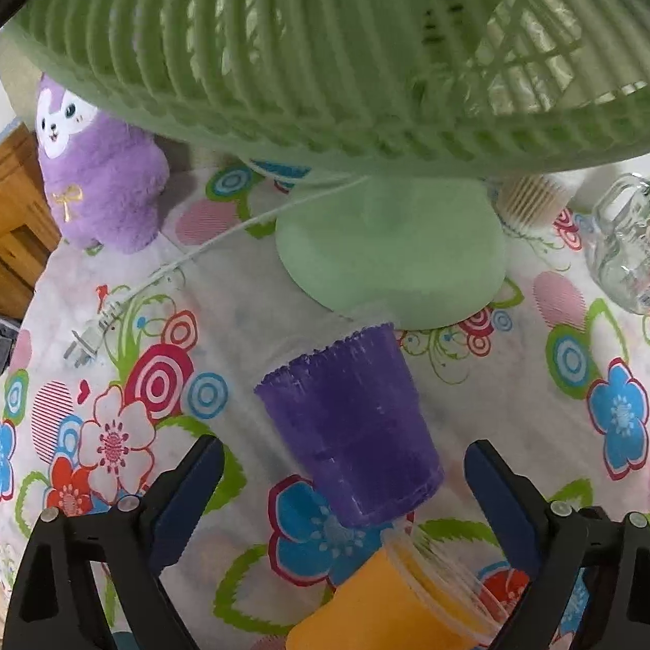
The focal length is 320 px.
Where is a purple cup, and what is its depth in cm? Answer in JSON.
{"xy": [343, 405], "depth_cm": 11.1}
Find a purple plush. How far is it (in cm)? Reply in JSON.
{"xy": [103, 166], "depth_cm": 14.9}
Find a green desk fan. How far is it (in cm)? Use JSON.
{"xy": [403, 238], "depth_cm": 19.5}
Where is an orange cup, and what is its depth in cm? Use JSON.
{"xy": [409, 605], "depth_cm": 8.1}
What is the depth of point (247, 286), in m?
0.20
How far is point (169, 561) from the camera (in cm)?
6.5
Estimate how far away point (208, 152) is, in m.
0.25
